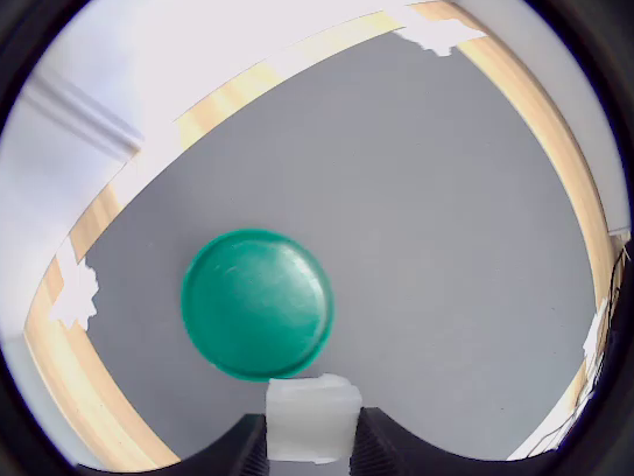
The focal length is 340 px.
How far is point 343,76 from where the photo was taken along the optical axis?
0.199m

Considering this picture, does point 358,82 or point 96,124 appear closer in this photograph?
point 96,124

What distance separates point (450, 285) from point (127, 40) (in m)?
0.229

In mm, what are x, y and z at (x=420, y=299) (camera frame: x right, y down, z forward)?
(59, 35, 180)

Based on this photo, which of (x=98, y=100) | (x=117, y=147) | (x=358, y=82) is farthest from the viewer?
(x=358, y=82)

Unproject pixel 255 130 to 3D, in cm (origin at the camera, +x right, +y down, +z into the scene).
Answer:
(-3.8, -6.7, 19.4)

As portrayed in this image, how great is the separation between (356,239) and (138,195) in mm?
145

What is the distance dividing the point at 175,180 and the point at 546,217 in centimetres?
27.0

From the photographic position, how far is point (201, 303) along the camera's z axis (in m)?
0.177

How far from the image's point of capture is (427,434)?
0.167 metres

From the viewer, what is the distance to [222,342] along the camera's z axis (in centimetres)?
17.4

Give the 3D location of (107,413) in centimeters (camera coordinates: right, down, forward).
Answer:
(-17.9, 15.2, 16.9)

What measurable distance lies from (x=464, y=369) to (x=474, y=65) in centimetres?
23.9

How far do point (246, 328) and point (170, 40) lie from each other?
0.170 m

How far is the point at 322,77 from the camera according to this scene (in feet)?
0.653

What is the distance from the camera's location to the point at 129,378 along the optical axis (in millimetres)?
174

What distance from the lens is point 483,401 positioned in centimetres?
16.9

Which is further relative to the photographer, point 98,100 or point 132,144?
point 132,144

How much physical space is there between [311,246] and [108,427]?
0.250 m

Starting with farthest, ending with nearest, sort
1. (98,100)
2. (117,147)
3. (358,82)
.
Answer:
(358,82)
(117,147)
(98,100)

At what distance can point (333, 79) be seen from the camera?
0.651 ft

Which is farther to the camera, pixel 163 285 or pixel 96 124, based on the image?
pixel 163 285

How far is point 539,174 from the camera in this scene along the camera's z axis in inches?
7.45
